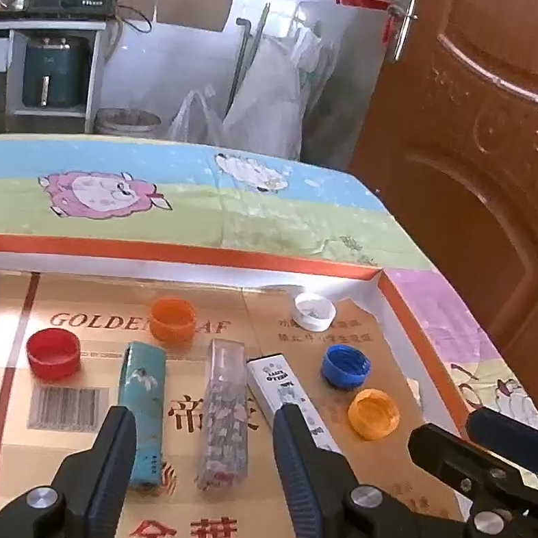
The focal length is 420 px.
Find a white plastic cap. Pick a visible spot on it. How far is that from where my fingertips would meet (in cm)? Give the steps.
Where the fingertips would meet: pixel (206, 417), depth ≈ 13.1 cm
White plastic cap: pixel (315, 311), depth ≈ 28.9 cm
Forward = object depth - fingertip depth = 28.9 - 13.1 = 15.8 cm
Right of the fingertips ≈ 7.6 cm
Down from the fingertips ≈ -3.3 cm
Distance = sqrt(forward^2 + right^2 + down^2) = sqrt(15.8^2 + 7.6^2 + (-3.3)^2) = 17.8 cm
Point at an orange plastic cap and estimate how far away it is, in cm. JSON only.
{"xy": [172, 317], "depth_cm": 26.2}
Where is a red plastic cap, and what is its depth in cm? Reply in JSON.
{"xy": [53, 354], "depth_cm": 22.0}
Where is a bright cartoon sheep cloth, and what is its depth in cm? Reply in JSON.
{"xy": [103, 193], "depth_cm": 39.1}
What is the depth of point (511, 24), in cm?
45.5
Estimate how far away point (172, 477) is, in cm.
18.7
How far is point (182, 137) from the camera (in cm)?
119.1
